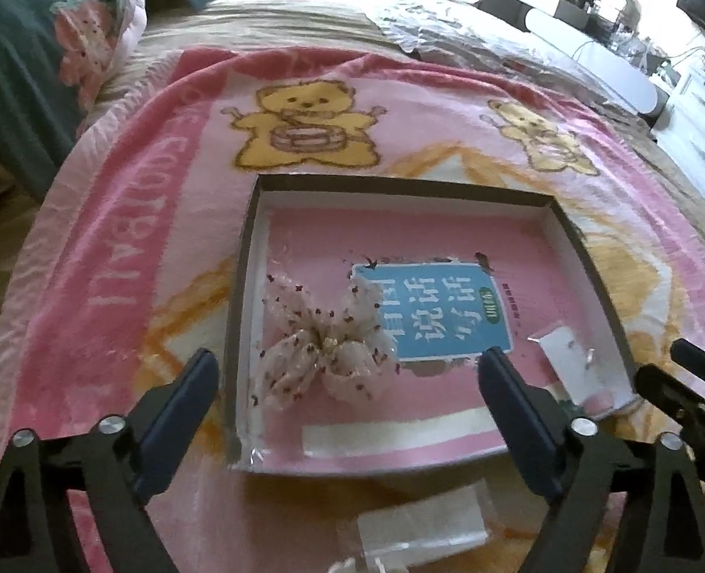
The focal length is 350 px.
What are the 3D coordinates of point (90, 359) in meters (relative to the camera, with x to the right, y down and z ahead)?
(-0.194, 0.059, 0.206)

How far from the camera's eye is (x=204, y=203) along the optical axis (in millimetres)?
302

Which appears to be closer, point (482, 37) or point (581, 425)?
point (581, 425)

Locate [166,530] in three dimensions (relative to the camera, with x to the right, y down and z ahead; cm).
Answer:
(-11.0, 15.0, 15.3)

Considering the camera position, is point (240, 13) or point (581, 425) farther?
point (240, 13)

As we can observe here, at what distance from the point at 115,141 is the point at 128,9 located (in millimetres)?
196

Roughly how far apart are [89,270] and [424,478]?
306 mm

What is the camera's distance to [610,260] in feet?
1.114

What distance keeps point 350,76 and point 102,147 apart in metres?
0.374

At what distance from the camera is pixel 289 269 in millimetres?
271

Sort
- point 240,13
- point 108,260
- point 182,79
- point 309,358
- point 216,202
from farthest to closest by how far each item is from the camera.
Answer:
point 240,13 > point 182,79 > point 216,202 > point 108,260 > point 309,358

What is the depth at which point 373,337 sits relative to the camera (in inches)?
8.55

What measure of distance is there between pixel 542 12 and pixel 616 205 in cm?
205.8

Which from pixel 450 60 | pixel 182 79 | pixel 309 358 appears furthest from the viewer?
pixel 450 60

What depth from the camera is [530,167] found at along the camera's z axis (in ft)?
1.367

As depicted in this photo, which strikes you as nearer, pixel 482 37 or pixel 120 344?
pixel 120 344

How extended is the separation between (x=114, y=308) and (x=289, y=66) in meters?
0.439

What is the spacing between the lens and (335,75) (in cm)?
46.6

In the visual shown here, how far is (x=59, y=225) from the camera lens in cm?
24.9

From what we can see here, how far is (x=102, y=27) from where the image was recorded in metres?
0.250

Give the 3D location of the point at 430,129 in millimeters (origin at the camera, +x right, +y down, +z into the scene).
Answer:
(104, -205, 426)

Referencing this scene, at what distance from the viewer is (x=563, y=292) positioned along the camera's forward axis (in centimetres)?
29.5

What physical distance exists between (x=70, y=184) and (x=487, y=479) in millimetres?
443
